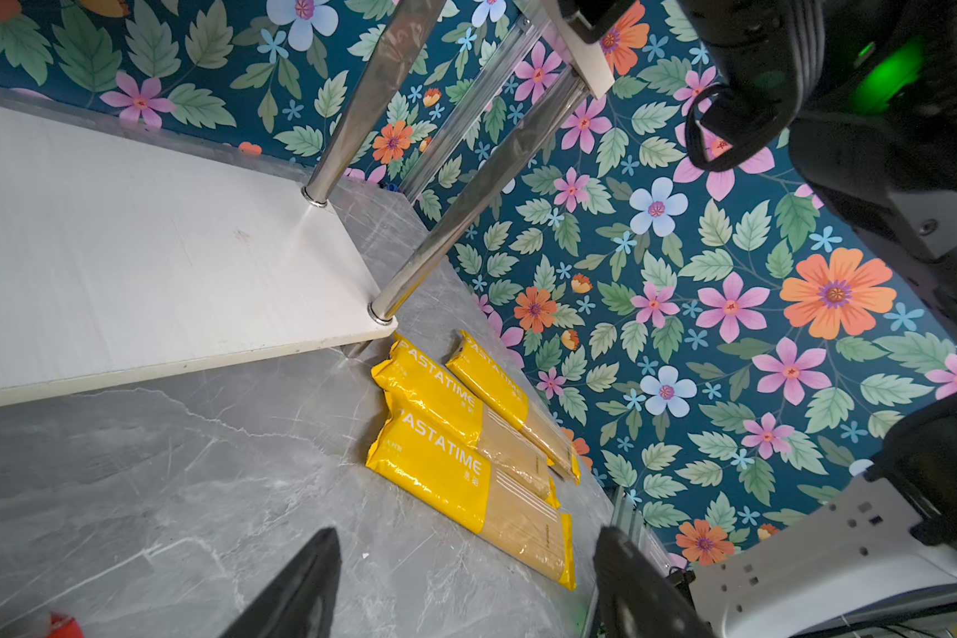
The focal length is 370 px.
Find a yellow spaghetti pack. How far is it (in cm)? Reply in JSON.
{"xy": [418, 455], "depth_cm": 38.8}
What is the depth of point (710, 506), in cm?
65.5
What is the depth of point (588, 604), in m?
0.48
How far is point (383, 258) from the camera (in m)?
0.59
